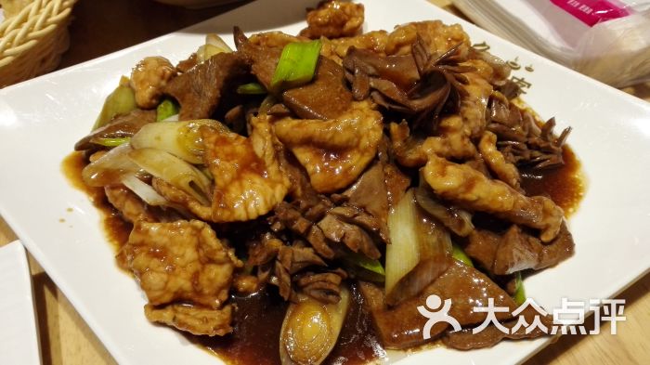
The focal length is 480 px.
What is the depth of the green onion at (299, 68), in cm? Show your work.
Opposite edges: (320, 40), (271, 90)
Physical span ≈ 4.3 cm
Span in the image = sqrt((320 - 271)^2 + (90 - 40)^2) = 70 px
Depth = focal length * physical span / span in the image = 480 * 4.3 / 70 = 29.5 cm
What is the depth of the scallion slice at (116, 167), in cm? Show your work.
Opposite edges: (84, 181), (132, 160)
Physical span ≈ 2.9 cm
Span in the image = sqrt((132 - 84)^2 + (181 - 160)^2) = 52 px
Depth = focal length * physical span / span in the image = 480 * 2.9 / 52 = 26.8 cm
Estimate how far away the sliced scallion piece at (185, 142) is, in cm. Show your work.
Opposite edges: (130, 143), (228, 130)
Physical span ≈ 5.5 cm
Span in the image = sqrt((228 - 130)^2 + (143 - 130)^2) = 99 px
Depth = focal length * physical span / span in the image = 480 * 5.5 / 99 = 26.7 cm
